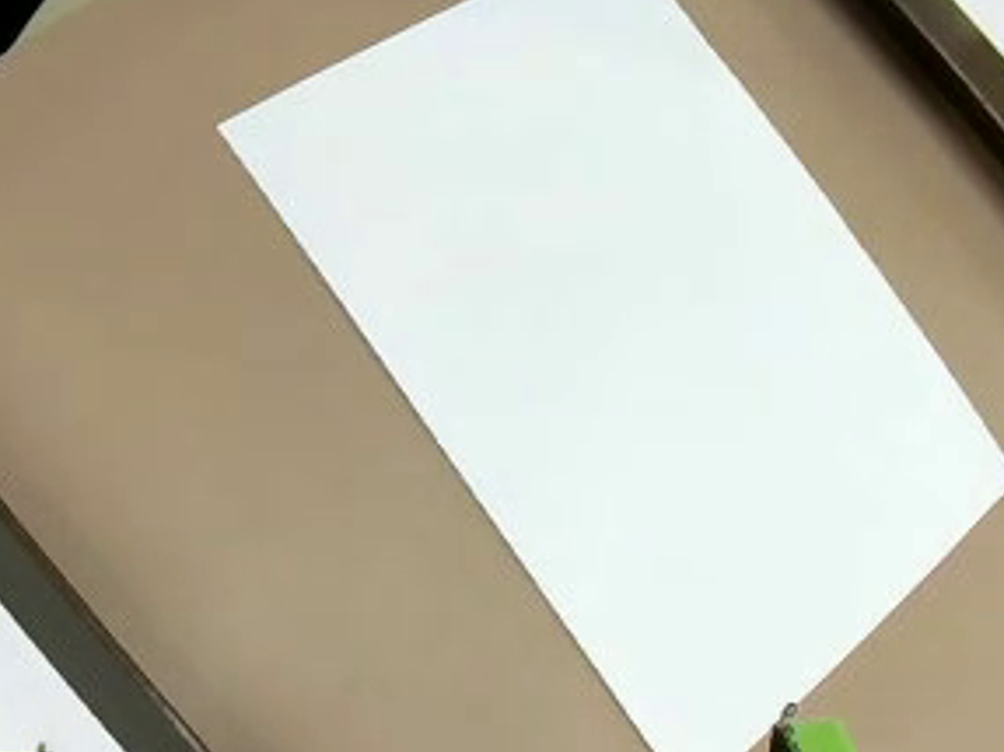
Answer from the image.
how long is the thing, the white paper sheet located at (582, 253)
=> 29.2 cm
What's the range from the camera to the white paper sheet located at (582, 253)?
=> 47.2 cm
